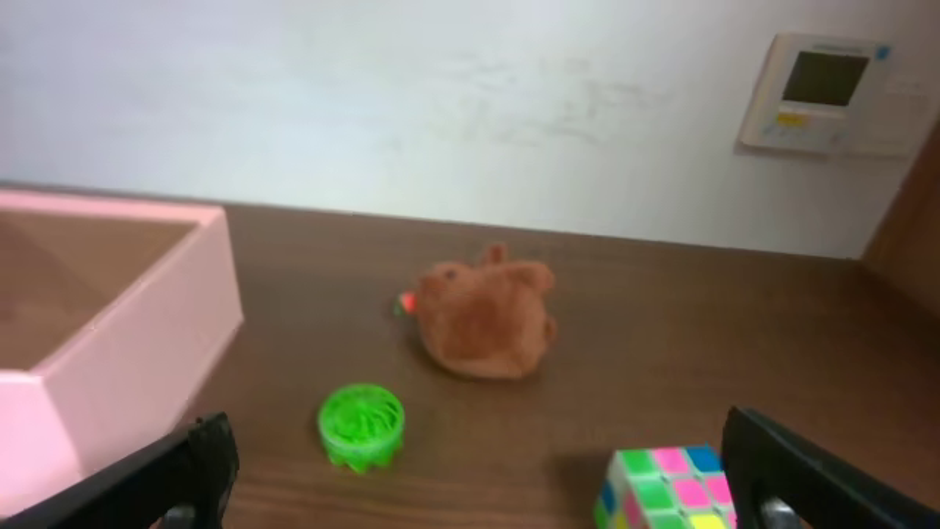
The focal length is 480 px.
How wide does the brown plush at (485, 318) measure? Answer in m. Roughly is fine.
0.10 m.
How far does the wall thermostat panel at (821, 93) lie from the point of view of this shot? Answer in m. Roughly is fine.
0.53 m.
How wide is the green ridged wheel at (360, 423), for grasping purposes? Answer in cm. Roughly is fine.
5 cm.
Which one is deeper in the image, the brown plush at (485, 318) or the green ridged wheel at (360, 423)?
The brown plush.
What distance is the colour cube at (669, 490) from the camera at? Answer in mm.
234 mm.
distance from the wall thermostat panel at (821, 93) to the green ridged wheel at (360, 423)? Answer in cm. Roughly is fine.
60 cm.
